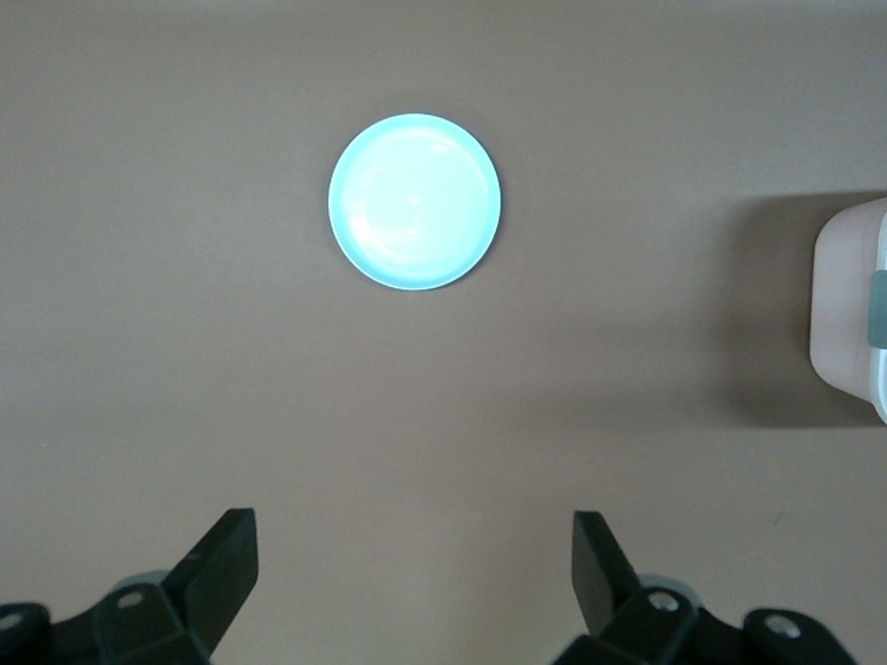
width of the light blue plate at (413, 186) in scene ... 18 centimeters.
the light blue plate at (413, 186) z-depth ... 59 centimeters.
